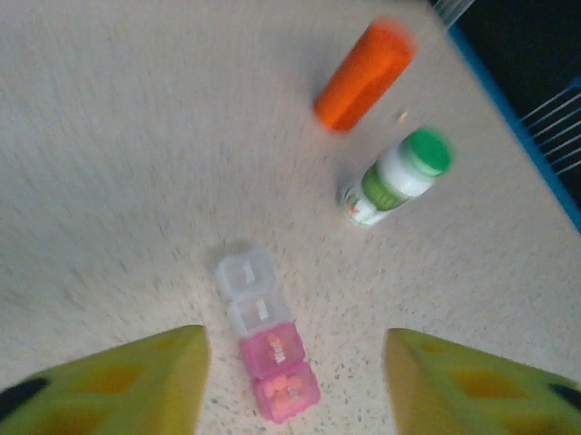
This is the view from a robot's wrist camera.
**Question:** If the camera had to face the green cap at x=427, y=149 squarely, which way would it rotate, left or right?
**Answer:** Right.

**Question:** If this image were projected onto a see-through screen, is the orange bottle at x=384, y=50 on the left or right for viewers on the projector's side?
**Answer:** Right.

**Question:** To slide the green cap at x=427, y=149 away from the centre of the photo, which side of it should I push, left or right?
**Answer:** Left.

